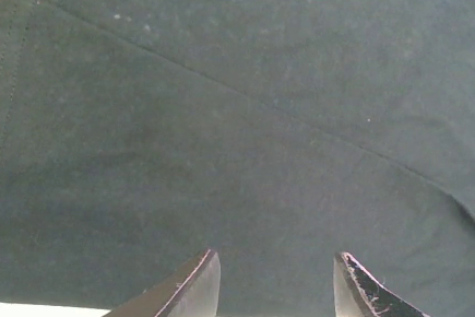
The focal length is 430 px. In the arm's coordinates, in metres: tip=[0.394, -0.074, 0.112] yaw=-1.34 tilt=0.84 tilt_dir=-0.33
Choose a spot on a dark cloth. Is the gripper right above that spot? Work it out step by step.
Dark cloth: at (408, 96)
Going straight down, the gripper lands at: (185, 206)
Error right in the picture ≈ 0.168 m
Error up in the picture ≈ 0.065 m
Picture right, in the arm's axes = (cos(yaw), sin(yaw)) = (cos(-1.34), sin(-1.34)) = (0.229, -0.973)
Picture up, in the arm's axes = (-sin(yaw), cos(yaw)) = (0.973, 0.229)
Move = error right × picture right + error up × picture up = 0.168 × (0.229, -0.973) + 0.065 × (0.973, 0.229) = (0.102, -0.149) m
Goal = tip + move = (0.394, -0.074) + (0.102, -0.149) = (0.496, -0.223) m
Length of the move = √(0.102² + (-0.149)²) = 0.181 m
Lined up (within 0.02 m)? 0.181 ≥ 0.02, so no
